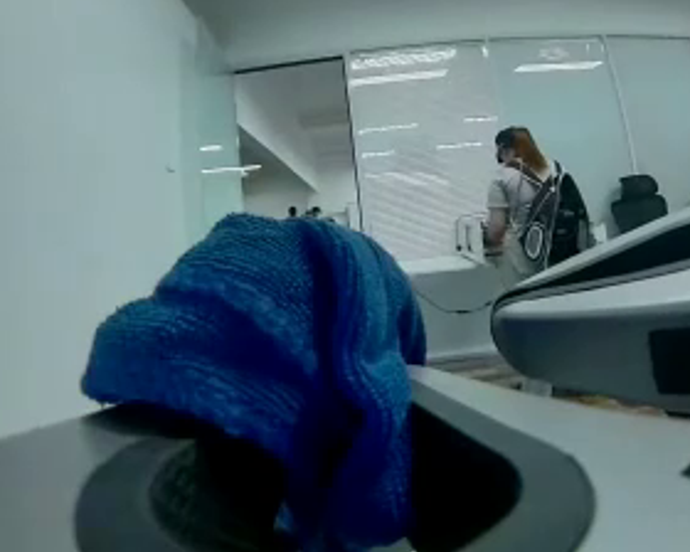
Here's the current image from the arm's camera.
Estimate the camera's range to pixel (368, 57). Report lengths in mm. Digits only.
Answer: 2437
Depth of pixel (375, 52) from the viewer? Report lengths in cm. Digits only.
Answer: 240.8
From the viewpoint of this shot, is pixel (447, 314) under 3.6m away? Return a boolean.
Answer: True
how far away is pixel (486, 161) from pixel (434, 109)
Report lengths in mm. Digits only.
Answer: 535
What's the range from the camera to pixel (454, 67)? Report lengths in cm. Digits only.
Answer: 240.5
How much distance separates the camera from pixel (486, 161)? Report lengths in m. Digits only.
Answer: 2.520
